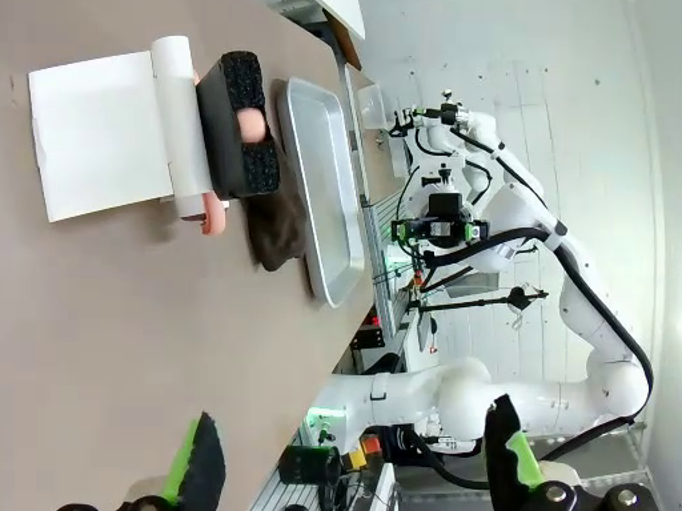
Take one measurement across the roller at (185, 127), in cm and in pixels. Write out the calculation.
Physical span ≈ 2.5 cm
Endpoints: (163, 131), (200, 125)
Span in pixels = √((200 − 163)² + (131 − 125)²) = 37 px
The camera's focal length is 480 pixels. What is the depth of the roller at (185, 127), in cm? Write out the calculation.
Depth = focal length × physical span ÷ span in pixels = 480 × 2.5 ÷ 37 = 32.4 cm
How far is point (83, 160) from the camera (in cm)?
28.5
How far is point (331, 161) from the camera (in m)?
0.916
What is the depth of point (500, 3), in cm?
313.7
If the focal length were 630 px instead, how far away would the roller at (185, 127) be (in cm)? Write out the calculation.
Depth = focal length × physical span ÷ span in pixels = 630 × 2.5 ÷ 37 = 42.6 cm
